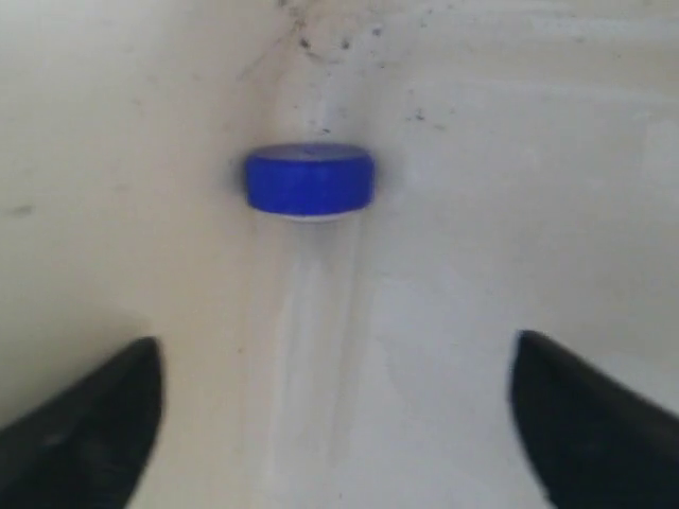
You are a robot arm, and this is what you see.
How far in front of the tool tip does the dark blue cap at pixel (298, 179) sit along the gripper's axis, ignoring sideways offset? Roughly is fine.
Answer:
Approximately 0.02 m.
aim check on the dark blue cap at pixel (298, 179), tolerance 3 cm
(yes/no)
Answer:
no
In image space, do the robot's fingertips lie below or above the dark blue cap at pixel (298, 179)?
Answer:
Below.
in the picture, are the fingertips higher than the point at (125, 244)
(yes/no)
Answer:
No.
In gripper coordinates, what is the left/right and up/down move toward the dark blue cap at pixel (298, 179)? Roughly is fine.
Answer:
Left: 0.01 m, up: 0.04 m.
